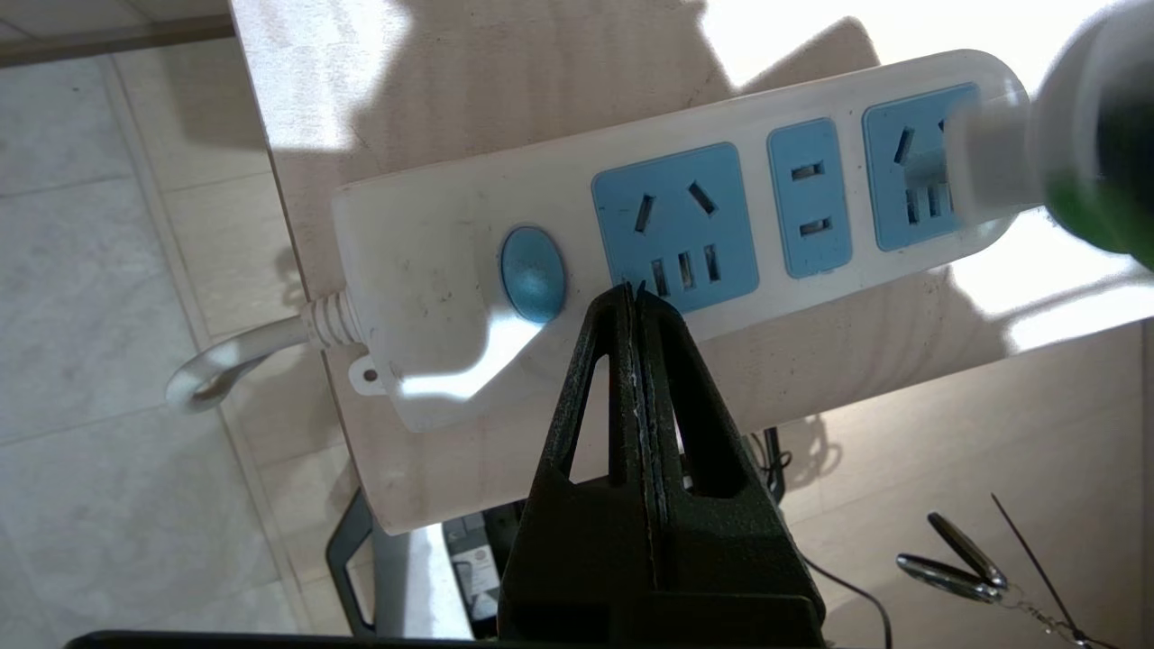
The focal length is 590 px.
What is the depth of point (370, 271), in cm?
11.6
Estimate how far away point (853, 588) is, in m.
1.206
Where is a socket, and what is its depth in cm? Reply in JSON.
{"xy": [914, 184], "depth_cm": 13.6}
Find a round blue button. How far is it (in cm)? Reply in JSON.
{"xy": [533, 274], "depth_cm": 11.9}
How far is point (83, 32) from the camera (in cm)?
70.5
